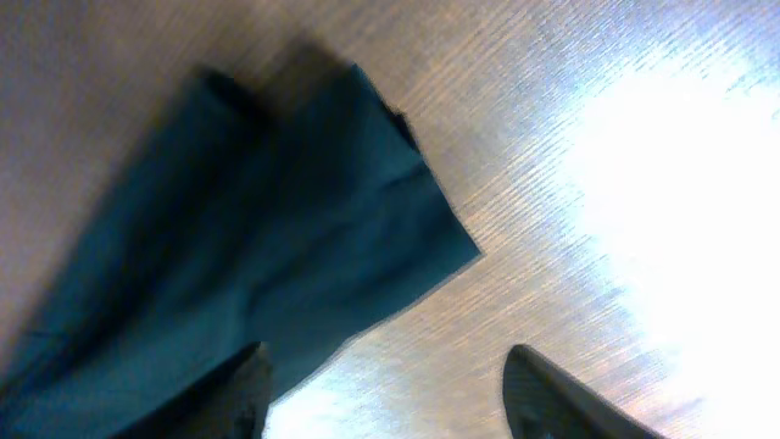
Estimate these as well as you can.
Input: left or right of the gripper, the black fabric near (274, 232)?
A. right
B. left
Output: B
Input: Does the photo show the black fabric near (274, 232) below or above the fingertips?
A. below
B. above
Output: B
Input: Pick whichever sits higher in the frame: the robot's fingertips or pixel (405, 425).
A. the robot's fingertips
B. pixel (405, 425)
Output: A
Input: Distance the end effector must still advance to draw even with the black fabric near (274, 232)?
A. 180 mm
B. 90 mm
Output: B
